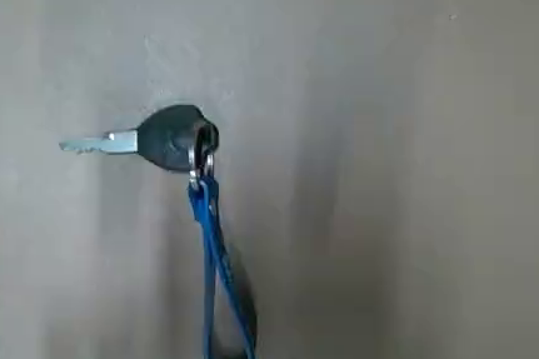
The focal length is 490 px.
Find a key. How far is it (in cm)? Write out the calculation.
Position in the image: (170, 131)
Endpoints: (84, 138), (218, 138)
Span in the image = 218 − 84 = 134 px
True span ≈ 5.8 cm
Depth = focal length × true span ÷ span in the image = 490 × 5.8 ÷ 134 = 21.2 cm
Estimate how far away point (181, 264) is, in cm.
21.8
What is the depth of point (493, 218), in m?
0.22
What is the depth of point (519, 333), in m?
0.22
